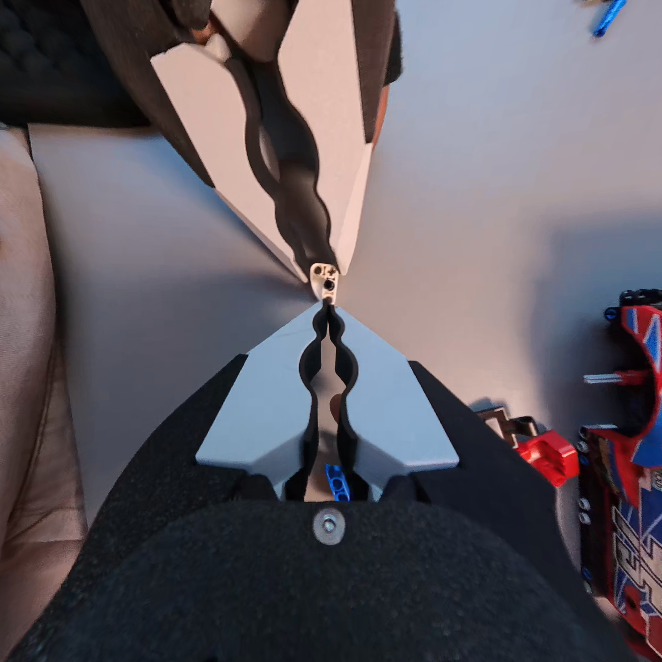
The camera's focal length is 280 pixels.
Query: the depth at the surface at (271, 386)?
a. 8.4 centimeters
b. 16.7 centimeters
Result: a
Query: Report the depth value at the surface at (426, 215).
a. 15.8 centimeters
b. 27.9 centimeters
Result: a
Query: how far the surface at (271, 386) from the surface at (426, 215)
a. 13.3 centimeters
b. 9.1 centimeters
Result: a
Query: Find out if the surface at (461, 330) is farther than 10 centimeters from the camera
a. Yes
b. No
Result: a
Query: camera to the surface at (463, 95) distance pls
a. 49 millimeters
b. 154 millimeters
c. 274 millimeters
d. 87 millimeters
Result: b
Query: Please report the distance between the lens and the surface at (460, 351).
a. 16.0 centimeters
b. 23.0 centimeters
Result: a
